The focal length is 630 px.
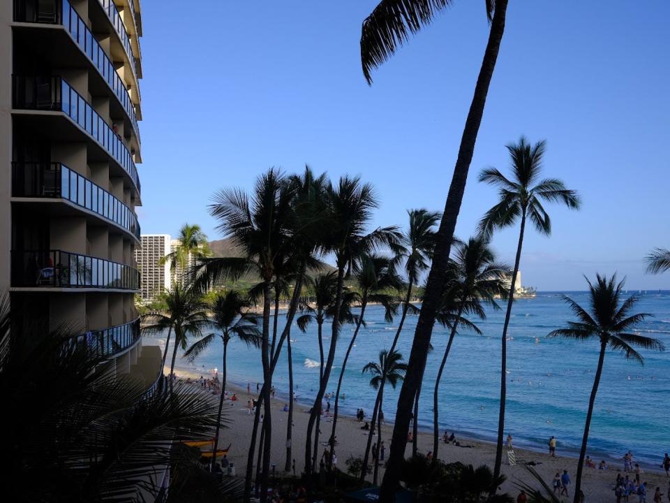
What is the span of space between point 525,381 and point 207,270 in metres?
66.9

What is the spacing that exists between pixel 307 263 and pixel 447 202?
42.3 ft

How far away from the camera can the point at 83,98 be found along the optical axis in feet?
58.3

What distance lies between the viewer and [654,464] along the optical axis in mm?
42281

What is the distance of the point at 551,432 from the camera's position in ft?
172

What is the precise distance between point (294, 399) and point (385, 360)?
124 ft

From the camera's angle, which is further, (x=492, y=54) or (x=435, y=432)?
(x=435, y=432)

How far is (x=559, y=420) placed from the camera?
57.8 meters

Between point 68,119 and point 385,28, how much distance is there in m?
10.5

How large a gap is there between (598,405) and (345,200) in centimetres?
5326

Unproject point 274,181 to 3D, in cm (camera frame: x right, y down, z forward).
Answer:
(-187, -215, 1962)

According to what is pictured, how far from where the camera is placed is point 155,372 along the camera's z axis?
3244 centimetres

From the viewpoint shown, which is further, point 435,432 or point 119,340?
point 435,432

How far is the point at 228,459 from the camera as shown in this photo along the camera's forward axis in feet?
115

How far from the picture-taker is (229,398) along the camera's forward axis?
62625 mm

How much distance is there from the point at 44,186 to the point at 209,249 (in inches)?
1865

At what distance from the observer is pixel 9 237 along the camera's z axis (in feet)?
49.9

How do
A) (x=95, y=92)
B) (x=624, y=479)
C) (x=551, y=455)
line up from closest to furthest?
(x=95, y=92), (x=624, y=479), (x=551, y=455)

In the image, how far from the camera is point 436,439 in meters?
28.3

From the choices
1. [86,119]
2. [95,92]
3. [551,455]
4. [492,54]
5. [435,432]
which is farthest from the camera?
[551,455]

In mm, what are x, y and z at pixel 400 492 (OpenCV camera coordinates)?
(1776, 6475, 17094)

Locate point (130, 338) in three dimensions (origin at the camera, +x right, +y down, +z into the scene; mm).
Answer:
(-8206, 3493, 25516)

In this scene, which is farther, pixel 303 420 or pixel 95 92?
pixel 303 420
